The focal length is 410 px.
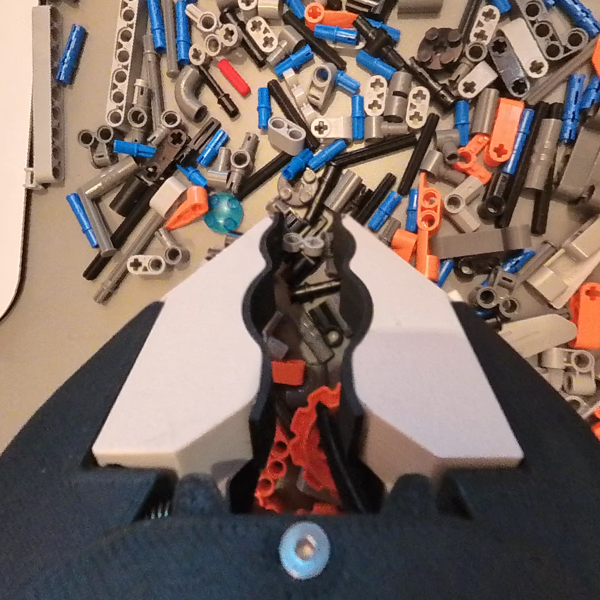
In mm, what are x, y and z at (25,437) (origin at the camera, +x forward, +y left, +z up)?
(69, 44, -21)

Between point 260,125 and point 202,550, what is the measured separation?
5.43 inches

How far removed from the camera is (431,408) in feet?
0.236

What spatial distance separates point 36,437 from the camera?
6.9 centimetres

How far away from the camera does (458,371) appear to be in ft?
0.256

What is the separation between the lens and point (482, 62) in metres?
0.137

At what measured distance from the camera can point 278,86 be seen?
15.0 cm

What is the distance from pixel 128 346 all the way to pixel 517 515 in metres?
0.072

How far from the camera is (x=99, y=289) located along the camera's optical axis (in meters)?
0.169

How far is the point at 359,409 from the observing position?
0.072 m

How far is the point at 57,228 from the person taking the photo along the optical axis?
0.562 ft

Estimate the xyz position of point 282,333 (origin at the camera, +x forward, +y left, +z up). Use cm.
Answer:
(16.1, 0.7, -1.2)

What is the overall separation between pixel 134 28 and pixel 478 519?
186 millimetres

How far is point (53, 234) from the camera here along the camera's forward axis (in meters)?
0.172

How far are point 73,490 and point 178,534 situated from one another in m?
0.020

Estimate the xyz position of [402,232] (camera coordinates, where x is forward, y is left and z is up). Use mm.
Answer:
(144, -37, 25)

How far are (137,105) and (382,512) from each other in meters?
0.159
